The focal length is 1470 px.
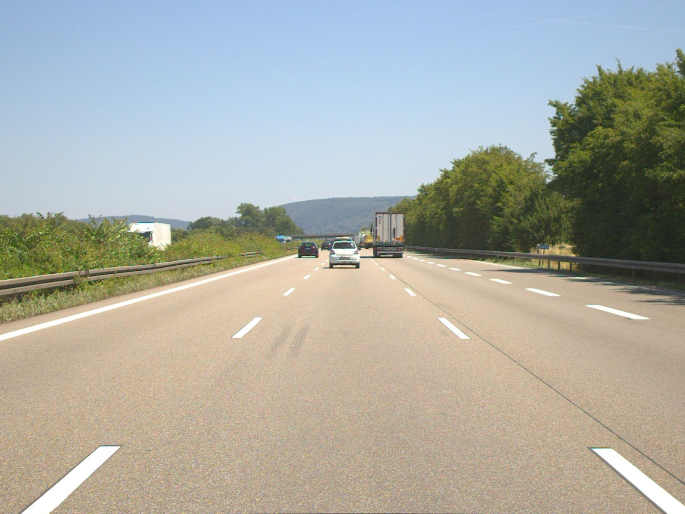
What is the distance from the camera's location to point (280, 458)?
34.0 feet

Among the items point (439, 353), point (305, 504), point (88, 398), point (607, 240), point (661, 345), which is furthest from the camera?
point (607, 240)

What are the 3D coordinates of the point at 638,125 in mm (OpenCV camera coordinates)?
(12386, -5464, 61136)

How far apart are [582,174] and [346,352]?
5128 cm

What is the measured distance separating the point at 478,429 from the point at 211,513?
4078mm

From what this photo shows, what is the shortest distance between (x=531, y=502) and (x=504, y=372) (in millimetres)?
8465

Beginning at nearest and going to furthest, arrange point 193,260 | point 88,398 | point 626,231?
point 88,398 < point 193,260 < point 626,231

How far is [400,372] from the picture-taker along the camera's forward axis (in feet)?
55.9

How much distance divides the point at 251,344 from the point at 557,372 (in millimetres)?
5445

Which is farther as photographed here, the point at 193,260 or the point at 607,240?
the point at 607,240

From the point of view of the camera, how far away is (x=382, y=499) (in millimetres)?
8681

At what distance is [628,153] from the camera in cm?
6291

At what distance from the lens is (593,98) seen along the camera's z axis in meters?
72.7

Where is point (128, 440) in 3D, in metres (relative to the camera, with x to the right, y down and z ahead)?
(-1.62, 1.38, 11.11)

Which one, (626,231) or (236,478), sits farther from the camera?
(626,231)

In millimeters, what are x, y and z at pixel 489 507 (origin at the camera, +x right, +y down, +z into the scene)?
(858, 1449, 8534)

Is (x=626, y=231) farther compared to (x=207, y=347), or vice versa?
(x=626, y=231)

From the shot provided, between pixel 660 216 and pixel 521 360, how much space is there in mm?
40255

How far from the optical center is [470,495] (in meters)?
8.85

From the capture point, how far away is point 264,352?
65.1 ft

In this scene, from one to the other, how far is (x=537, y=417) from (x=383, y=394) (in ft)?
7.55

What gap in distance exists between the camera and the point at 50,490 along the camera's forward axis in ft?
29.2

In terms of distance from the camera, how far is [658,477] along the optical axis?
947cm
